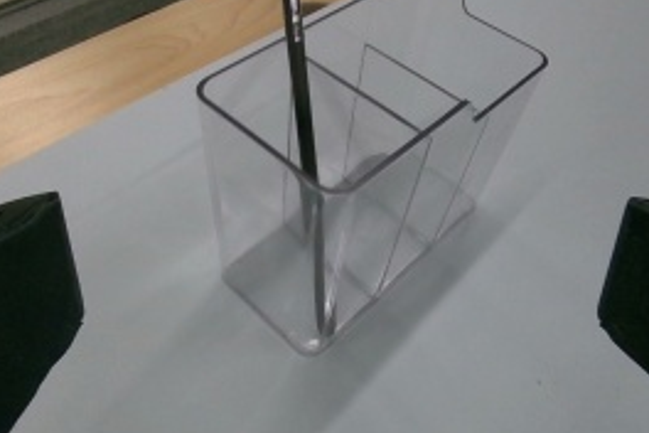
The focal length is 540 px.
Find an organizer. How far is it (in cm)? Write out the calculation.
Pixel: (394, 67)
Edge pixels: (222, 255), (473, 15)
Size in the image = √((473 - 222)² + (255 - 15)²) = 347 px
Real size ≈ 14.4 cm
Distance from the camera = focal length × real size / size in the image = 540 × 14.4 / 347 = 22.4 cm
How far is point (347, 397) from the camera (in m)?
0.214
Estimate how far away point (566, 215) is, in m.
0.278
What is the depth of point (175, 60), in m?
0.363
